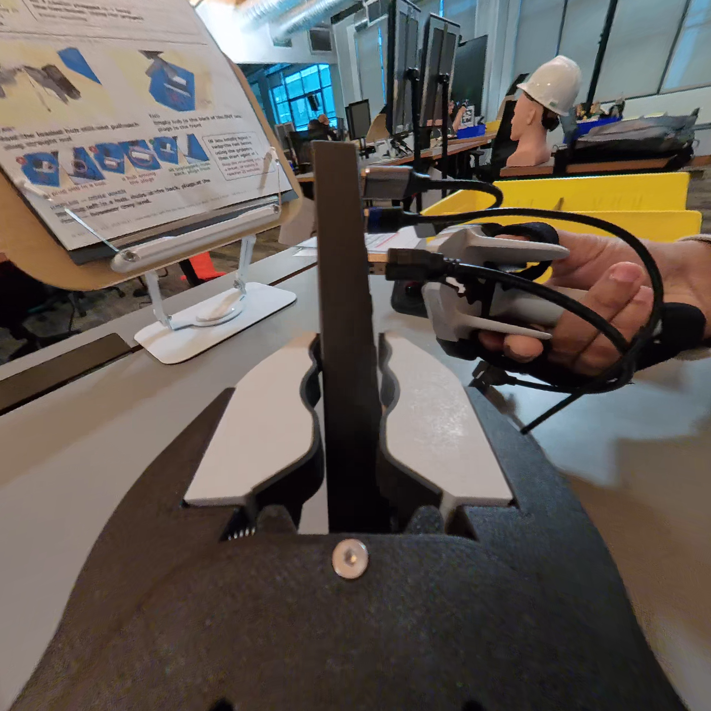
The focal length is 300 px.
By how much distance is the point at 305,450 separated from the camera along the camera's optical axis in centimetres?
7.3

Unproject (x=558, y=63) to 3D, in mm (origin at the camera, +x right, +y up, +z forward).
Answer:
(858, 1234, 1263)

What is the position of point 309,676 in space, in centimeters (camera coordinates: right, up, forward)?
(-0.6, -4.2, 3.9)

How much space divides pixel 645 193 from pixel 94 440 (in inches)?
29.47

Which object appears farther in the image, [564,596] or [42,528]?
[42,528]

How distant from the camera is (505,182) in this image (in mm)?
500

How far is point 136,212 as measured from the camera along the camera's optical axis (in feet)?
1.022

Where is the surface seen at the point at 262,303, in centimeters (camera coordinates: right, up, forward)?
(-15.5, 8.6, 49.7)

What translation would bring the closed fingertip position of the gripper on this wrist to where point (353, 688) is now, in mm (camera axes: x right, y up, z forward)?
(1, -51, -107)

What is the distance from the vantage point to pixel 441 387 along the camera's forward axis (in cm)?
9.3

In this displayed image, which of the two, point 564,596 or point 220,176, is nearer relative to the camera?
point 564,596

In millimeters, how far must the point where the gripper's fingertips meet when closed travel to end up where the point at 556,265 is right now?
143

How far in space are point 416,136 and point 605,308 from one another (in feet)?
3.906

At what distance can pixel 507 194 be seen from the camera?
50.9 cm

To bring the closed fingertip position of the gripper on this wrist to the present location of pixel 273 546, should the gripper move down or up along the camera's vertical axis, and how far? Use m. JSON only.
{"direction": "down", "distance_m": 0.042}

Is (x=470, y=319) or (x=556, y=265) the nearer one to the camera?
(x=470, y=319)

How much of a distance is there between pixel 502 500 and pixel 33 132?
448 mm

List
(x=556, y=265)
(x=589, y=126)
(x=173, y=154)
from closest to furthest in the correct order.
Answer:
(x=556, y=265) → (x=173, y=154) → (x=589, y=126)

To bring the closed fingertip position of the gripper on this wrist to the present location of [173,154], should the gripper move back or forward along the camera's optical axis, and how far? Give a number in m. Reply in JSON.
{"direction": "forward", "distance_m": 0.194}

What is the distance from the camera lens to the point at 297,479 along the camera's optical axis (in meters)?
0.069

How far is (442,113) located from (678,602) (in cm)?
161.3

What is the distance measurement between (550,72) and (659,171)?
0.615 metres

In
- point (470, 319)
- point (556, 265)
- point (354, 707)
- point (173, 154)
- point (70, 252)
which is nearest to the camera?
point (354, 707)

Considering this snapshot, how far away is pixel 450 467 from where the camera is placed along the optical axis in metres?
0.069

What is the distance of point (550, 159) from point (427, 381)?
1946mm

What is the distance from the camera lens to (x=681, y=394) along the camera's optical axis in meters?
0.238

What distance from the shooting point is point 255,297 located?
1.717 ft
